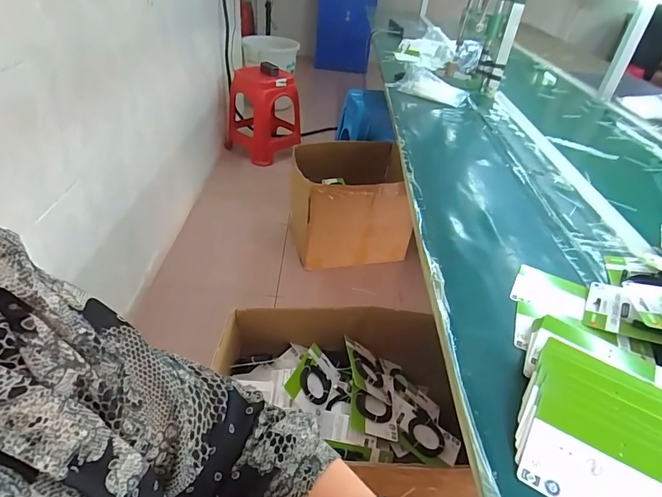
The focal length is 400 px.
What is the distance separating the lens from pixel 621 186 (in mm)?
1196

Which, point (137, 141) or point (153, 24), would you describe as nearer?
point (153, 24)

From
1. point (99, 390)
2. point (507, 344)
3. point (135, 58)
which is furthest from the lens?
point (135, 58)

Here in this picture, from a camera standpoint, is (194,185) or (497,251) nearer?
(497,251)

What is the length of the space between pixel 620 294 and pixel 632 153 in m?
0.853

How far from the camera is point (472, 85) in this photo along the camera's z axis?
1.674 meters

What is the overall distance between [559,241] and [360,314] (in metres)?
0.447

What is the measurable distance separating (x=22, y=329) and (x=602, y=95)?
2.038 metres

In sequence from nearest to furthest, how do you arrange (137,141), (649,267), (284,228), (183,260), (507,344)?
(507,344) → (649,267) → (137,141) → (284,228) → (183,260)

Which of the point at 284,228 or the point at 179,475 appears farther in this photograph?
the point at 284,228

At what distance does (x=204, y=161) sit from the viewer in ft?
6.578

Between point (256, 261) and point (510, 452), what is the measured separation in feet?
6.010

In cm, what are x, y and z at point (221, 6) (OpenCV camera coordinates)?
(-60.5, -134.2, 221.7)

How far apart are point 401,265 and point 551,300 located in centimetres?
119.0

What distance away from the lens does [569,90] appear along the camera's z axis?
6.408 ft

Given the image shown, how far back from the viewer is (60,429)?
0.593 feet

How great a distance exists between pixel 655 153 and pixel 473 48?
920 millimetres

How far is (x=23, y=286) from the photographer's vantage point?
173 millimetres

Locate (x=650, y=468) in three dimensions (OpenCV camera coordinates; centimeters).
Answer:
(32.4, 22.4, 40.7)

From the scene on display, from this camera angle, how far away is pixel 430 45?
2178 mm

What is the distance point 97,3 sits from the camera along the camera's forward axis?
3.422 ft

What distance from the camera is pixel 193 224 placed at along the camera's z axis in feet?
7.708

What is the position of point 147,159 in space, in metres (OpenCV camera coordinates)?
(-0.728, -0.353, 1.584)
